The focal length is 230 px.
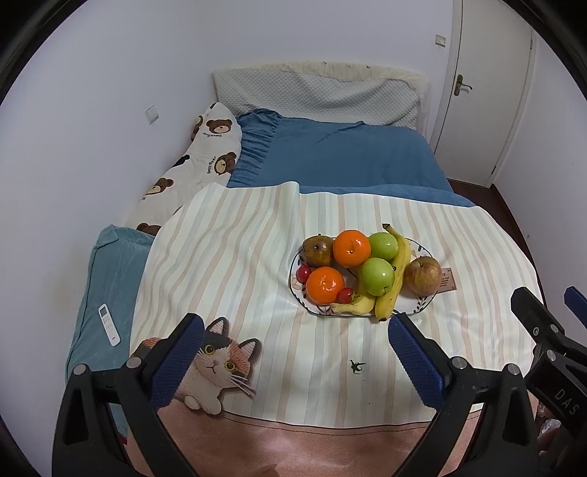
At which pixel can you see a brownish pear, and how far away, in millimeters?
(317, 250), 379 millimeters

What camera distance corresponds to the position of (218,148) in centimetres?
111.1

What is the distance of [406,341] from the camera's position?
0.088 meters

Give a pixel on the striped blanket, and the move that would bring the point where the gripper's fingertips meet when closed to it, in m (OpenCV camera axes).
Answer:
[239, 264], offset (-0.103, -0.005, 0.274)

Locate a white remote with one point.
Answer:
[109,325]

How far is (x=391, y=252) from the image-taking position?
369mm

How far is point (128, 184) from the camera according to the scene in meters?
0.773

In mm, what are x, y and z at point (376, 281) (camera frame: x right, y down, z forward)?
(120, 49, 316)

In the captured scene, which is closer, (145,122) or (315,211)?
(315,211)

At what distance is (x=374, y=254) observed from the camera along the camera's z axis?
379 mm

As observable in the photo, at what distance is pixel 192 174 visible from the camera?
1.022 meters

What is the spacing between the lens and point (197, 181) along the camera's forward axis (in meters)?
1.015

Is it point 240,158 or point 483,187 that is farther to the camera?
point 483,187

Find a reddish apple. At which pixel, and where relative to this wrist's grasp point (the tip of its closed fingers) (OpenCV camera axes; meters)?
(423, 275), offset (0.202, 0.008, 0.183)

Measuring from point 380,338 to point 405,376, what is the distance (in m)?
0.078

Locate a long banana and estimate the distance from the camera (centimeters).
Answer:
(398,272), 35.4 centimeters

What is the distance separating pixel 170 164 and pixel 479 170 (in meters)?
2.572

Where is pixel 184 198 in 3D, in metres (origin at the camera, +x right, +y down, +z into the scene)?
(-0.512, -0.233, 0.936)

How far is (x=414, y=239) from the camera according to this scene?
16.47 inches

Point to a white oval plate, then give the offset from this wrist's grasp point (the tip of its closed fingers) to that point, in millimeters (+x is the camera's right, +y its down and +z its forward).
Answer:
[422,305], offset (219, 62, 204)

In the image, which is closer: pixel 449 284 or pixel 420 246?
pixel 449 284

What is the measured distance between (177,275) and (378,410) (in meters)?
0.433

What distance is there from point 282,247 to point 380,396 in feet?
1.054
